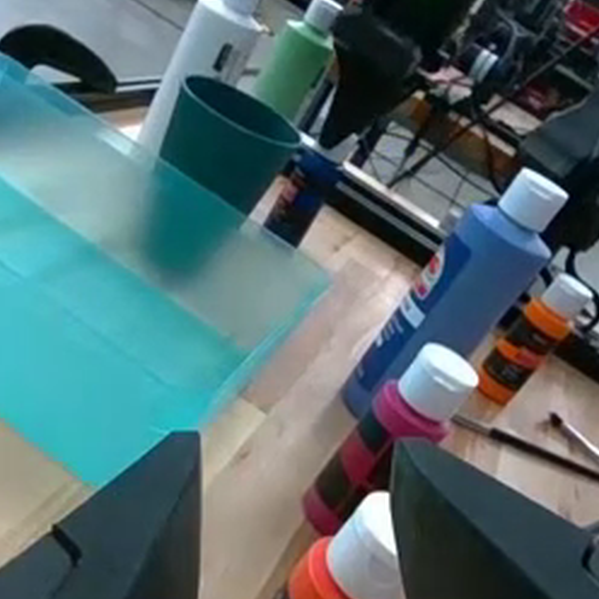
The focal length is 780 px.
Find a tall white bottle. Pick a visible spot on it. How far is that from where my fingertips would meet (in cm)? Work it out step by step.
Where the fingertips would meet: at (296, 479), depth ~ 11.0 cm
Tall white bottle: at (221, 37), depth ~ 51.7 cm
Forward = object depth - fingertip depth = 51.7 - 11.0 = 40.7 cm
Right of the fingertips ~ -1.2 cm
Down from the fingertips ~ -22.2 cm
Straight-line distance = sqrt(forward**2 + right**2 + down**2) = sqrt(40.7**2 + (-1.2)**2 + (-22.2)**2) = 46.4 cm
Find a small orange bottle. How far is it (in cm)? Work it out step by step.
Position in the image: (542, 327)
Edge pixels: (481, 392), (580, 283)
Size in pixels = sqrt((580 - 481)**2 + (392 - 283)**2) = 147 px
True size ~ 10.4 cm
Distance from the camera = focal length * true size / size in pixels = 780 * 10.4 / 147 = 55.2 cm
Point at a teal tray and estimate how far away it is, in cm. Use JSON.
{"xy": [85, 288], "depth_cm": 45.8}
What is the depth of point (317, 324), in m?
0.560
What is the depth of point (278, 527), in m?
0.366
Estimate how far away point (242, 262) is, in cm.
46.4
